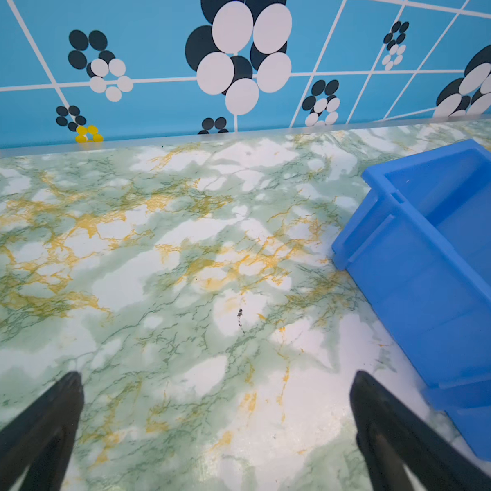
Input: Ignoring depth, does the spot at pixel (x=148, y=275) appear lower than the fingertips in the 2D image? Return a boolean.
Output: False
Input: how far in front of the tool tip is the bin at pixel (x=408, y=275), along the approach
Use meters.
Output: 0.136 m
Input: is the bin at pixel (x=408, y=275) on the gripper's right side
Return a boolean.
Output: True
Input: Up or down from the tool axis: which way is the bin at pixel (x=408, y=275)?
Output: Down
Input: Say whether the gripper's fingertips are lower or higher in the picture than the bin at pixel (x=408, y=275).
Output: Lower
